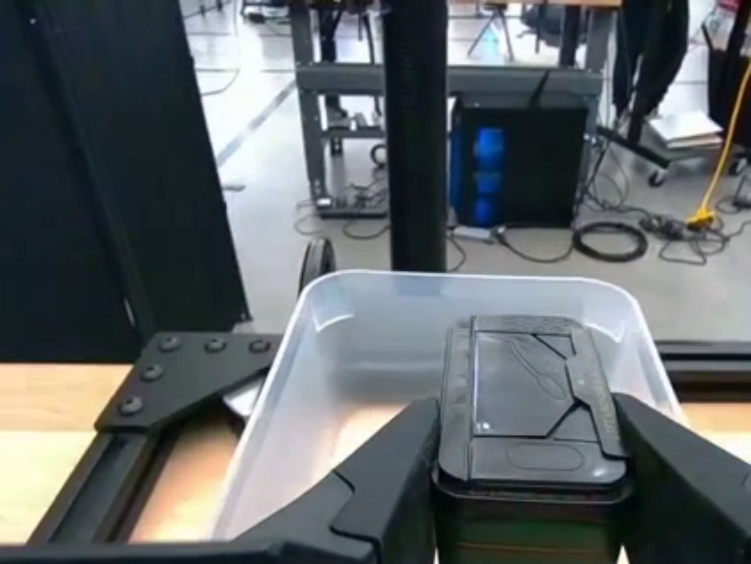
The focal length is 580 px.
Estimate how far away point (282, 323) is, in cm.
177.7
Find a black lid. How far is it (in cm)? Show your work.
Position in the image: (528, 443)
Edges: (442, 402), (613, 407)
Size in pixels = √((613 - 442)² + (407 - 402)²) = 171 px
Physical size ≈ 2.9 cm
Distance = focal length × physical size / size in pixels = 580 × 2.9 / 171 = 9.8 cm
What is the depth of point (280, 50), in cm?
446.1
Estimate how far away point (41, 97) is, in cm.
86.5
